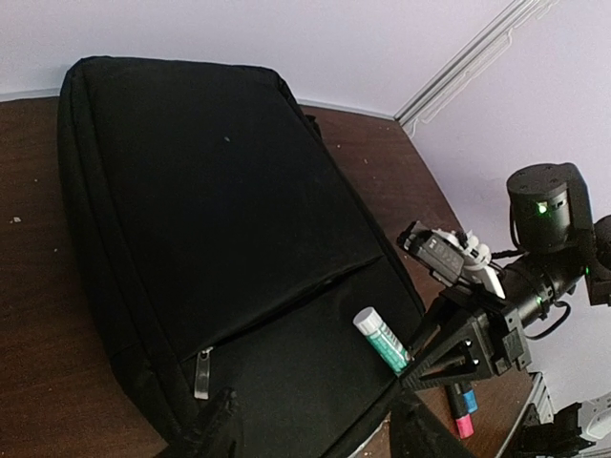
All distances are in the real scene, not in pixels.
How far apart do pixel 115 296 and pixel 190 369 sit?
0.07 meters

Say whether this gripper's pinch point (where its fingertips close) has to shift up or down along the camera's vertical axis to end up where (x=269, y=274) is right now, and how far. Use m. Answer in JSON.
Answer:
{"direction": "up", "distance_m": 0.028}

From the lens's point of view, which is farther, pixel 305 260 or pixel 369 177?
pixel 369 177

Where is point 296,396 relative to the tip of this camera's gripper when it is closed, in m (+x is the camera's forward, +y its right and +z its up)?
(0.103, -0.012, -0.052)

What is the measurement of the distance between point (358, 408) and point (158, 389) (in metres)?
0.15

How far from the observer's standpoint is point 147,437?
0.20 meters

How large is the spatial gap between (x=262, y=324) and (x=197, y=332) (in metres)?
0.04

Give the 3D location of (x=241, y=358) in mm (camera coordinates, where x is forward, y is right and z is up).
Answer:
(186, -45, -74)

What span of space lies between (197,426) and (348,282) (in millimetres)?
217

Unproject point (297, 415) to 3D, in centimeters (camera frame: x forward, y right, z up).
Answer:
(19.1, -1.1, -11.7)

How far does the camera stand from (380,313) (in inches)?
11.56

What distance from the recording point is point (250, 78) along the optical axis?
13.48 inches

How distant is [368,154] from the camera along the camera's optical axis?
574 millimetres

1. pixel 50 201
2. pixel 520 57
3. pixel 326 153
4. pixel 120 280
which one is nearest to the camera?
pixel 120 280

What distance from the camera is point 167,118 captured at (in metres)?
0.24

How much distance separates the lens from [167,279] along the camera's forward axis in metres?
0.18

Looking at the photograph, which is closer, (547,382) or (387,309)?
(387,309)

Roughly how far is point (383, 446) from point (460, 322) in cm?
19.9

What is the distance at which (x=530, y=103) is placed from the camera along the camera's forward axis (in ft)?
1.77

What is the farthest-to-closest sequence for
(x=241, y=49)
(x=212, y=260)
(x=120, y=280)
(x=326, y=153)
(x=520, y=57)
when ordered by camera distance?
1. (x=520, y=57)
2. (x=241, y=49)
3. (x=326, y=153)
4. (x=212, y=260)
5. (x=120, y=280)

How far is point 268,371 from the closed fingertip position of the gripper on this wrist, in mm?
108

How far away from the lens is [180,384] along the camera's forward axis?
164mm

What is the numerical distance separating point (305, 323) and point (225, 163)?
0.14 metres

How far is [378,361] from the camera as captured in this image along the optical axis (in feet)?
0.86

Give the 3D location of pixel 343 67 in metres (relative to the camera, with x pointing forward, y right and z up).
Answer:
(0.535, 0.055, 0.316)

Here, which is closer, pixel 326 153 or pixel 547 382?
pixel 326 153

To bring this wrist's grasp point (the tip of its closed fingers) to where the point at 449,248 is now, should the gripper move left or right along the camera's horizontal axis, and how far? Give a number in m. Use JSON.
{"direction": "right", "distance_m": 0.099}
